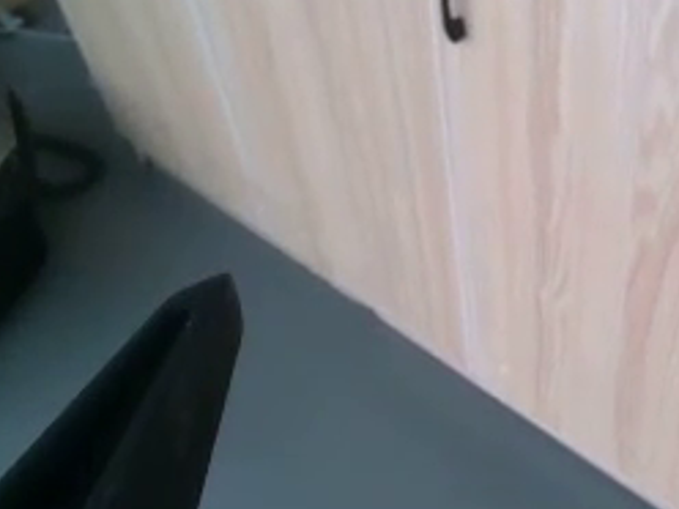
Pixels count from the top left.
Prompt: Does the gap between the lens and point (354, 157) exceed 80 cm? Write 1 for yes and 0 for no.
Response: 1

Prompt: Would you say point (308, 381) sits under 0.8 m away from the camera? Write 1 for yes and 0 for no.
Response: 0

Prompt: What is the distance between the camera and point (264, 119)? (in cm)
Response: 105.2 cm

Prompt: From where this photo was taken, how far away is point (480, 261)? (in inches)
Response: 35.5 in

